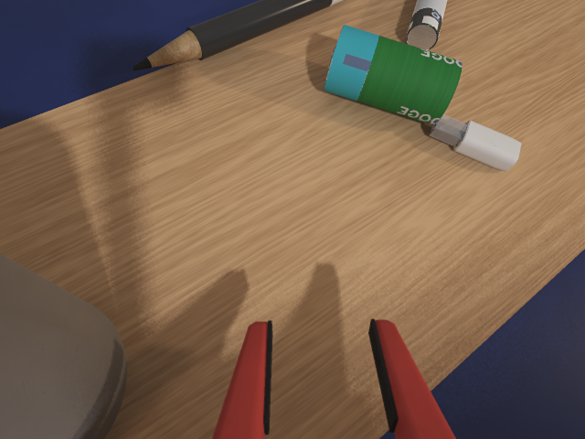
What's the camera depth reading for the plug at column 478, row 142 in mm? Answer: About 185 millimeters
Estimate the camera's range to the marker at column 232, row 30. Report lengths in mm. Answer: About 196 millimeters
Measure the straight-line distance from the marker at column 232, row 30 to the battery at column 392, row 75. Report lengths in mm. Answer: About 88 millimeters
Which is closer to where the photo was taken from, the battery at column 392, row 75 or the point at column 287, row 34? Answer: The battery at column 392, row 75
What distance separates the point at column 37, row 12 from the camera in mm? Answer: About 204 millimeters
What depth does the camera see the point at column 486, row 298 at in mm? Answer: About 163 millimeters
